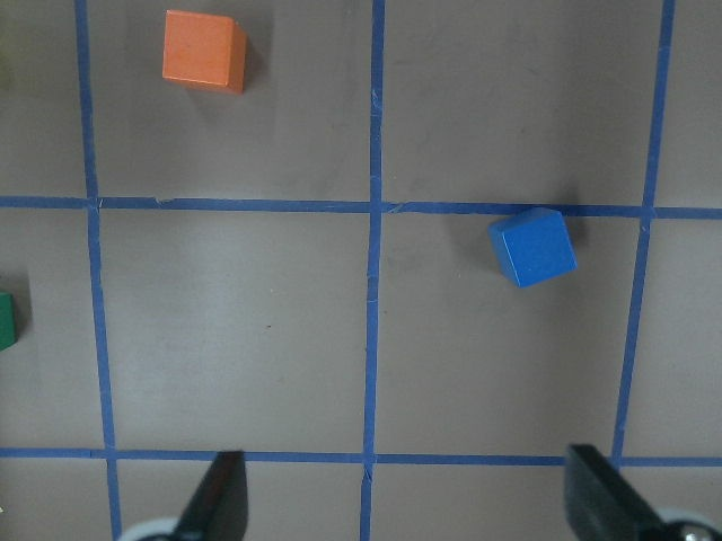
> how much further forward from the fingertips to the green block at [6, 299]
30.4 centimeters
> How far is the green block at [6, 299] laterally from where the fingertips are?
left 33.0 centimeters
